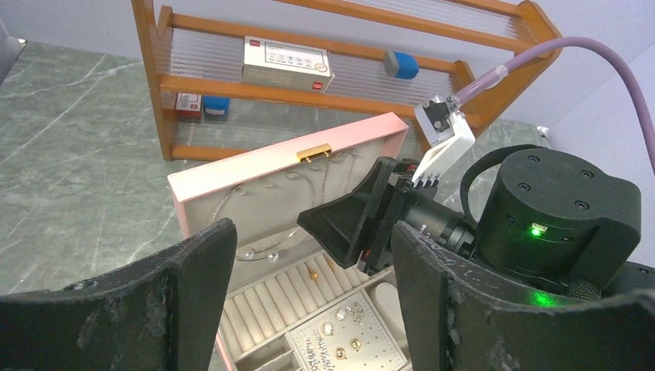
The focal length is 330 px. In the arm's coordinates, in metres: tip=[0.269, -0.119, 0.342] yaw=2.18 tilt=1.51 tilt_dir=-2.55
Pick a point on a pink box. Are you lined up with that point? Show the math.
Pink box: at (283, 185)
Spot straight below the gripper: (247, 338)
Offset right in the picture ≈ 0.003 m
Offset up in the picture ≈ 0.115 m
Picture right, in the arm's axes = (cos(yaw), sin(yaw)) = (cos(2.18), sin(2.18)) = (-0.572, 0.820)
Picture up, in the arm's axes = (-sin(yaw), cos(yaw)) = (-0.820, -0.572)
Move = offset right × picture right + offset up × picture up = 0.003 × (-0.572, 0.820) + 0.115 × (-0.820, -0.572) = (-0.096, -0.063) m
Target = tip + move = (0.269, -0.119) + (-0.096, -0.063) = (0.173, -0.182) m
Distance to move = √((-0.096)² + (-0.063)²) = 0.115 m
Lined up (within 0.02 m)? 0.115 ≥ 0.02, so no
